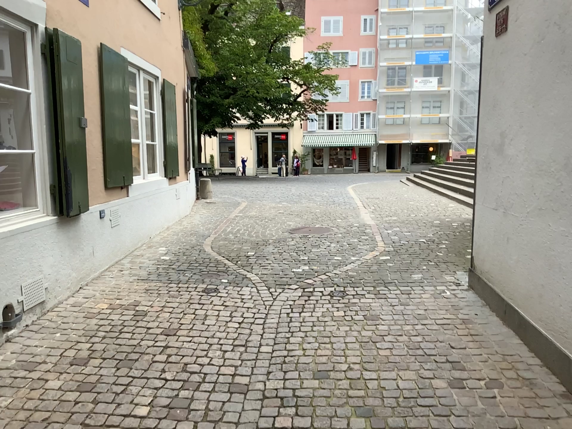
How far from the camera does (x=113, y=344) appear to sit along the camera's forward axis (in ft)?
10.9

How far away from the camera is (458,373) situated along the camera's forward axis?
2.86m

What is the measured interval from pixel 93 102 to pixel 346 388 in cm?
358

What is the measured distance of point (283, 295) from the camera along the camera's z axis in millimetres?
4480

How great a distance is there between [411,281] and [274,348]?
199 centimetres

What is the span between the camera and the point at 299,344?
339 centimetres

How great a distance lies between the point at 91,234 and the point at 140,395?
2245 mm

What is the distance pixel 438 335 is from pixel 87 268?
309 cm

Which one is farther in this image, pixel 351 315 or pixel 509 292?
pixel 351 315

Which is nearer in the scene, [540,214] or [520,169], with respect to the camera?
[540,214]

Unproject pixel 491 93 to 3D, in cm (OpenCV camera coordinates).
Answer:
(169, -97, 382)

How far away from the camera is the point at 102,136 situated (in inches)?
193

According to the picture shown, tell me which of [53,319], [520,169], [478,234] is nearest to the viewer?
[520,169]

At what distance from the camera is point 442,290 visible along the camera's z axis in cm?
447

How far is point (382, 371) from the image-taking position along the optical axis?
292cm

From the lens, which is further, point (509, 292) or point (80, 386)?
point (509, 292)

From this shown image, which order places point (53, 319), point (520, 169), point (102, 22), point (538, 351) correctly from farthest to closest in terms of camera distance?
1. point (102, 22)
2. point (53, 319)
3. point (520, 169)
4. point (538, 351)

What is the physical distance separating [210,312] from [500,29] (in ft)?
10.5

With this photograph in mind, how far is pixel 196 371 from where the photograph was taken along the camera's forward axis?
2.97 metres

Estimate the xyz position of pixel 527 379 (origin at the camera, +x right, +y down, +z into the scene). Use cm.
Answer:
(143, 96, 276)

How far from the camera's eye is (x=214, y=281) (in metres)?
4.83

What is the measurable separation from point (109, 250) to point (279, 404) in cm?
294

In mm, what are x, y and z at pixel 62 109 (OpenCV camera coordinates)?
(-1773, -853, 3857)
